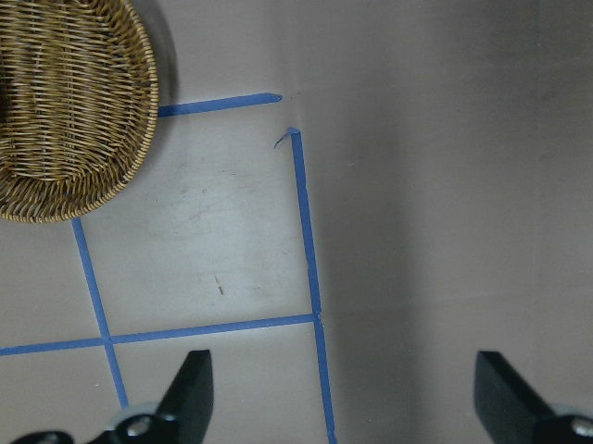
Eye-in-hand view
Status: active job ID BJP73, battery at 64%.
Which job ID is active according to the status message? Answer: BJP73
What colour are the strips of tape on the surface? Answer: Blue
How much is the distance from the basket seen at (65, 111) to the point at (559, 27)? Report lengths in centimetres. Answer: About 46.8 centimetres.
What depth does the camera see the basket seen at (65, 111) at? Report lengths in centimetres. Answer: About 40.9 centimetres.
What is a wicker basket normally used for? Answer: Holding or carrying things
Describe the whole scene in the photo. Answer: A flat, pale surface is marked with strips of tape that form a rough grid on the left side. A woven wicker basket sits at the upper left, partly cut off by the edge of the photo. The dark tips of a gripper show at the bottom, and the right side of the surface is bare and shaded.
